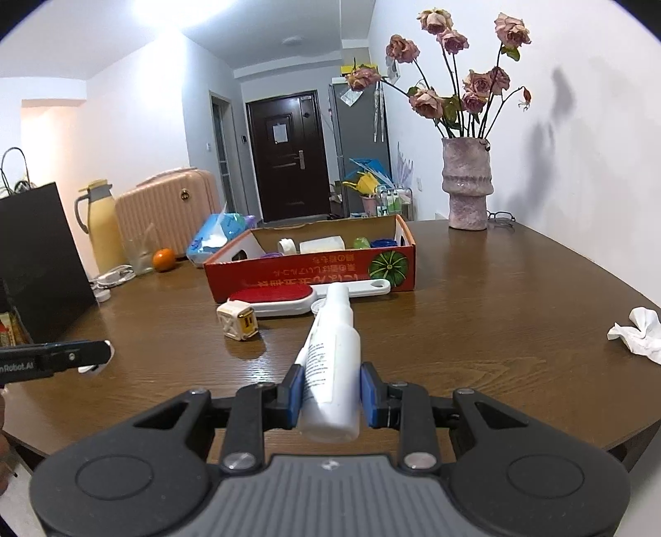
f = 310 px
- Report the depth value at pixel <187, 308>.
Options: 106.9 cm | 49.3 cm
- 49.3 cm
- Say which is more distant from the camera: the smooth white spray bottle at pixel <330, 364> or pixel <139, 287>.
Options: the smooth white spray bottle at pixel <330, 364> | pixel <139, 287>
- pixel <139, 287>
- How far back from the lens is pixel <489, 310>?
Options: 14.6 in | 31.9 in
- 14.6 in
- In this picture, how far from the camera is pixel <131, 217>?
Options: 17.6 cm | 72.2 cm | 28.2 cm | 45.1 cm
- 72.2 cm
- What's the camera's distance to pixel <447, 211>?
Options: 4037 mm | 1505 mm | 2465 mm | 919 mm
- 1505 mm
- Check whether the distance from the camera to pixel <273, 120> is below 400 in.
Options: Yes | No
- Yes
